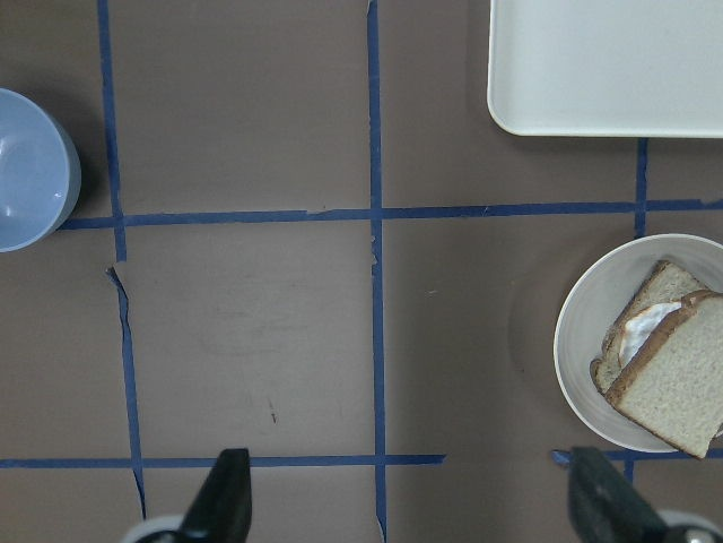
Input: What's the distance from my viewpoint to the spot at (211, 310) in meters? Format: JSON
Output: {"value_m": 0.496}
Input: Where along the depth axis is the spot at (191, 427), counting from the camera in meters? Format: JSON
Output: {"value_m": 0.511}
Input: How far apart are the spot at (191, 427) and the spot at (388, 239) in real space, point to point in meters? Format: JSON
Output: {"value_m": 0.264}
Input: please estimate depth for the spot at (86, 367)
Report lengths in meters. Format: JSON
Output: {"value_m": 0.506}
Input: What's the distance to the spot at (388, 239) from the camera position in meters? Format: JSON
Output: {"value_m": 0.484}
Input: Could you estimate how far the spot at (665, 511) is from the camera in meters? Format: JSON
Output: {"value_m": 0.514}
Input: In the actual world, the spot at (399, 35) is how far from the spot at (665, 511) in meters? Format: JSON
Output: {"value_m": 0.521}
